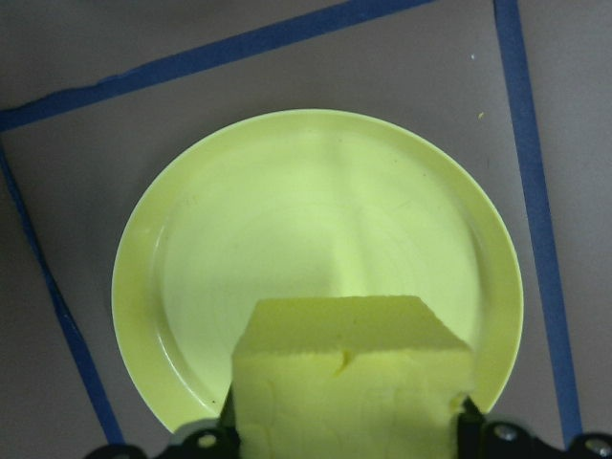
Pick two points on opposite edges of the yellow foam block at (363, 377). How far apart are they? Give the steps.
True size ≈ 6.6 cm
Edge pixels: (232, 377), (473, 377)
Size in the image = 473 - 232 = 241 px
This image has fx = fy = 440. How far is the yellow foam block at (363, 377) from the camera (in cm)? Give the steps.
Depth = focal length × true size / size in the image = 440 × 6.6 / 241 = 12.0 cm
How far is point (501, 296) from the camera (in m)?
0.222
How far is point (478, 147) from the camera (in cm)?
21.0
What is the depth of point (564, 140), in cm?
20.8
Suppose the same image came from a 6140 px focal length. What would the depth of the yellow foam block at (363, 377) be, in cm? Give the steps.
Depth = focal length × true size / size in the image = 6140 × 6.6 / 241 = 168.1 cm
